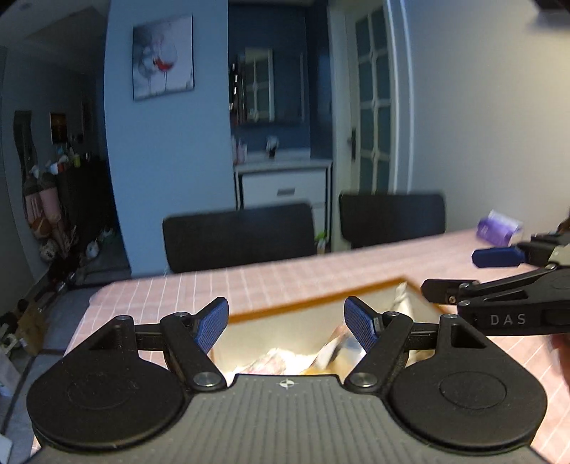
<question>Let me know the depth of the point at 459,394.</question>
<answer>Approximately 4.7 centimetres</answer>
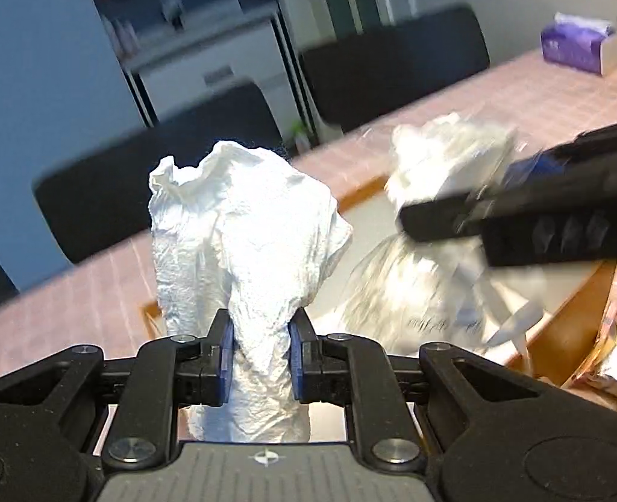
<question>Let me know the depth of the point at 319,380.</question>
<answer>Approximately 10.0 centimetres</answer>
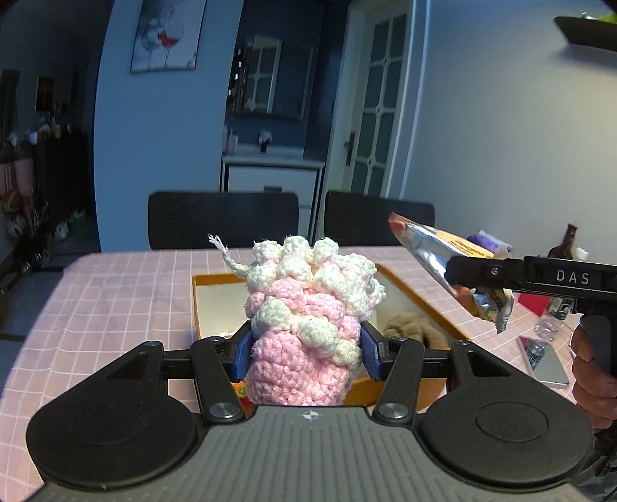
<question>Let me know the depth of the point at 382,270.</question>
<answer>Approximately 44.9 centimetres</answer>
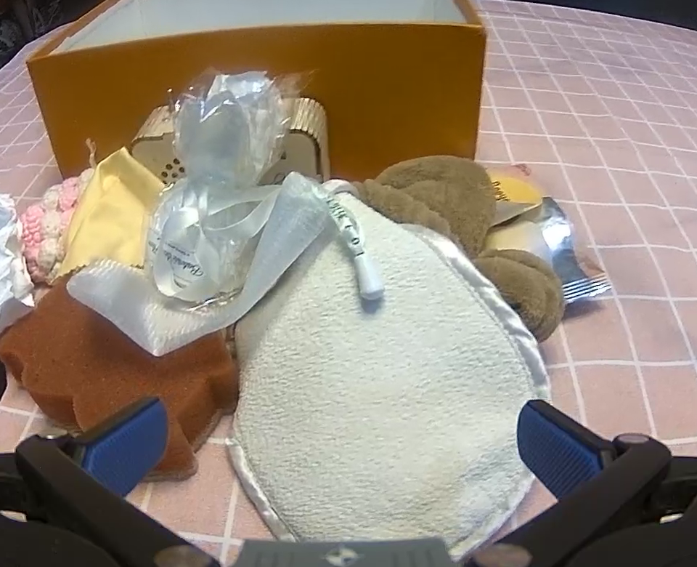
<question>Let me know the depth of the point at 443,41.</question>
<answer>Approximately 27.6 centimetres</answer>
